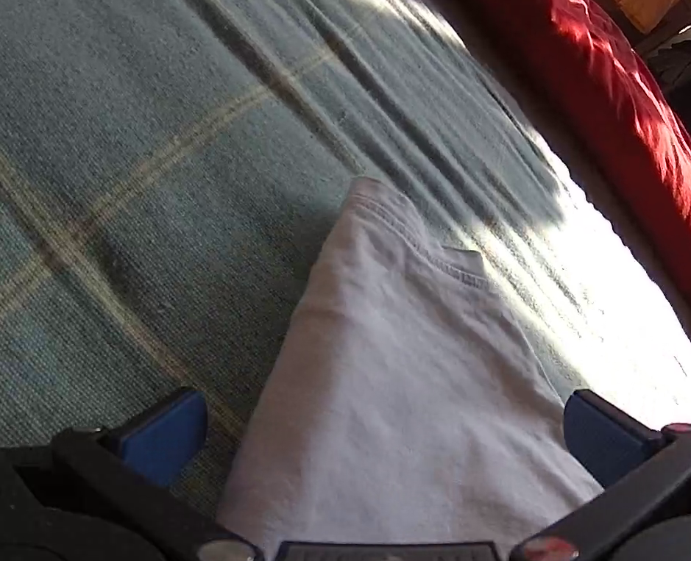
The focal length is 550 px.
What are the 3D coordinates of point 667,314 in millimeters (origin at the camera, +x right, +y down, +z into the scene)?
(400, 45, 599)

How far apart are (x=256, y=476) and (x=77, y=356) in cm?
5.9

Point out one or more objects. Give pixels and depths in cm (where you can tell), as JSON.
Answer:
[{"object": "green plaid bed cover", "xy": [25, 76], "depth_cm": 15.4}, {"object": "red duvet", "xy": [593, 15]}, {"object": "white garment", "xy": [415, 356], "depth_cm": 20.8}]

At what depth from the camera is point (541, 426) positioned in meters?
0.249

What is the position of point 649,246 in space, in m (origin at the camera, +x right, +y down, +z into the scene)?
(0.416, -0.044, 0.669)

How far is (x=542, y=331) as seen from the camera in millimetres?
341

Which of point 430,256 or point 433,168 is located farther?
point 433,168

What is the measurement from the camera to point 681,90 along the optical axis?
1.627 metres

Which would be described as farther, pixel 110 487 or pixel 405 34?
pixel 405 34

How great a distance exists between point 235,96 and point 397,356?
129 mm

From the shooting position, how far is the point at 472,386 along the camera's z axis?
0.740 feet

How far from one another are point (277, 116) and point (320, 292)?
9.8 centimetres

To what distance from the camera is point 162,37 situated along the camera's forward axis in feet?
0.684

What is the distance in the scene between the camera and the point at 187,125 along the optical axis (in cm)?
20.0

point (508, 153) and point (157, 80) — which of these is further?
point (508, 153)

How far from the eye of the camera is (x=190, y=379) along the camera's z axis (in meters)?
0.159

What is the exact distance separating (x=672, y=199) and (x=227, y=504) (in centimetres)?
69.9

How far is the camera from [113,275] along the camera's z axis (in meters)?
0.155
